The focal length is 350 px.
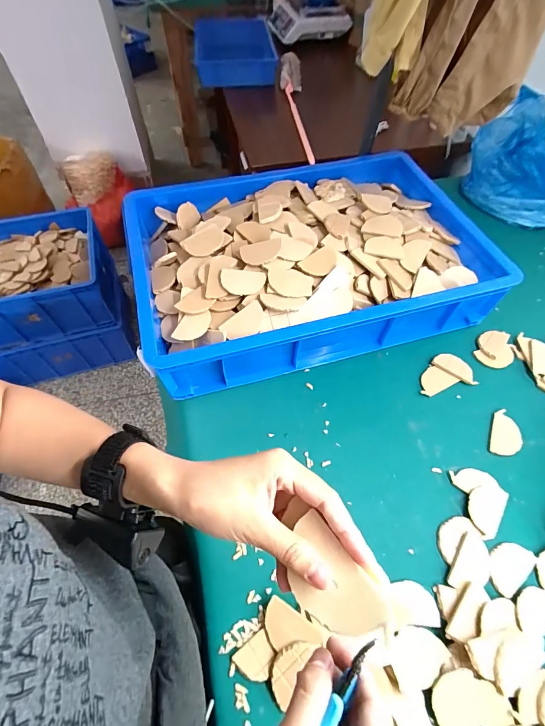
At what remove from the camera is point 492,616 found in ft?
1.319

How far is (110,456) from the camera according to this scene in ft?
0.836

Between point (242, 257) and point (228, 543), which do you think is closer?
point (228, 543)

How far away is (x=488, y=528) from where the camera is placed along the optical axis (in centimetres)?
46.2

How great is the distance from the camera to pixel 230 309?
53.8cm

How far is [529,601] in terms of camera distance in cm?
41.8

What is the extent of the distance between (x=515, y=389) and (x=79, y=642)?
660 mm

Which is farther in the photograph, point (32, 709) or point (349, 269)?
point (349, 269)

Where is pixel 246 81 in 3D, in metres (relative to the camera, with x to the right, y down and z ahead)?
(-0.094, -1.037, 1.282)

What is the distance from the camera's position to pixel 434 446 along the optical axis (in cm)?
53.9

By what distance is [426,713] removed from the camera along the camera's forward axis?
0.367 m

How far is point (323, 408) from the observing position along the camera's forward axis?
0.566m

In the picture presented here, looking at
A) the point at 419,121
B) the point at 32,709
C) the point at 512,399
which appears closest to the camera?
the point at 32,709

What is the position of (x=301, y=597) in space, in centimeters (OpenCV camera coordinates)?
(1.8, 14.4, 21.4)

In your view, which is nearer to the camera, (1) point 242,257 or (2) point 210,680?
(2) point 210,680

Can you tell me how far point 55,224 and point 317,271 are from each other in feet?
3.988

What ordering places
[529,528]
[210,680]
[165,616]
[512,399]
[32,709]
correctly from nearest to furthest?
[32,709]
[165,616]
[210,680]
[529,528]
[512,399]

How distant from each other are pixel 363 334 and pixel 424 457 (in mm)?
224

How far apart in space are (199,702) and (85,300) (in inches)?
45.75

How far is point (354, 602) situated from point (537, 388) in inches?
22.14

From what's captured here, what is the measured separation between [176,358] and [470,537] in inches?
18.00

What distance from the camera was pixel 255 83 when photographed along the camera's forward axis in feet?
4.254

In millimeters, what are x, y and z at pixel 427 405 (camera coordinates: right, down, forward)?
(256, 69, 575)
